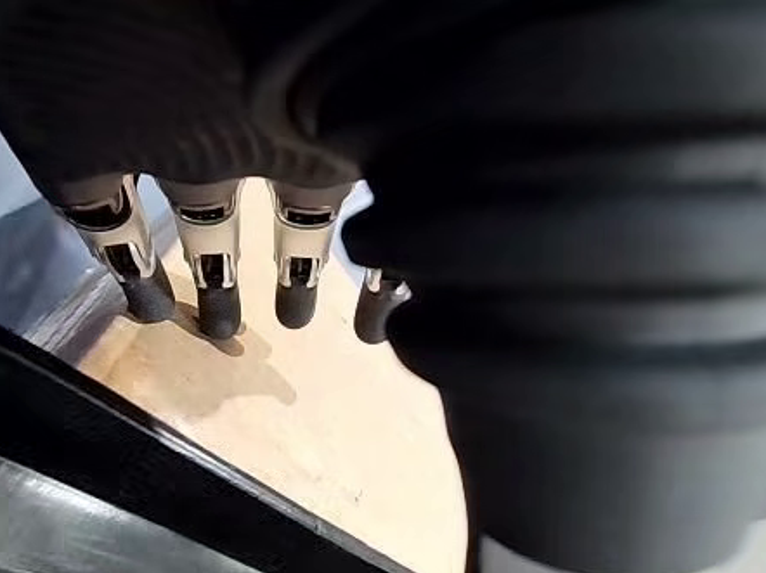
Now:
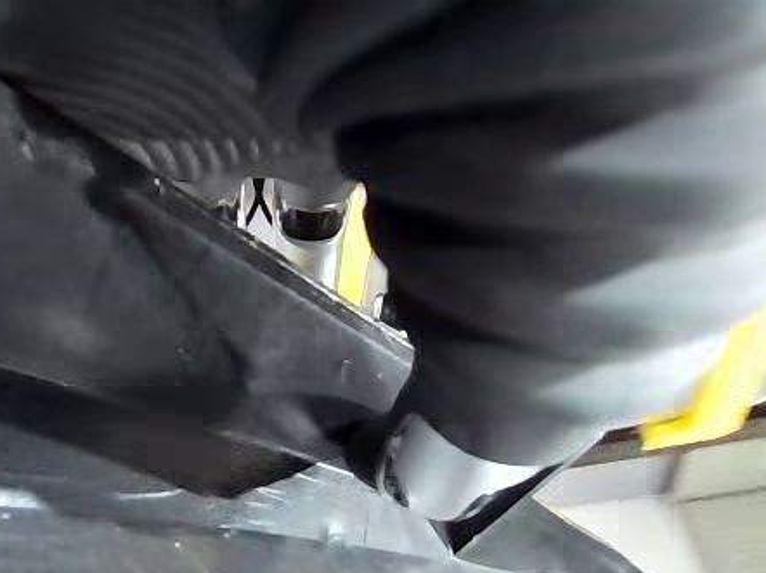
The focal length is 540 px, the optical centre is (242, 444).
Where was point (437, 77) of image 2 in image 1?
on the gripper
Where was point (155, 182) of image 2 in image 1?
moved
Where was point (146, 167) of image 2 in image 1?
moved
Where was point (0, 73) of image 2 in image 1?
moved
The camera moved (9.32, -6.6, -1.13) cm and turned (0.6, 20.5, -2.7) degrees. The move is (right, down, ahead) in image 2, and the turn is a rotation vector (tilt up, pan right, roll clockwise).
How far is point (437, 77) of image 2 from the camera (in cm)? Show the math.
In image 1: it moves with the camera, so can't triangulate
Depth by eye ≈ 4.6 cm
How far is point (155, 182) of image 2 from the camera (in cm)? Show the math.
In image 1: it moved, so can't triangulate
Depth by eye ≈ 8.3 cm
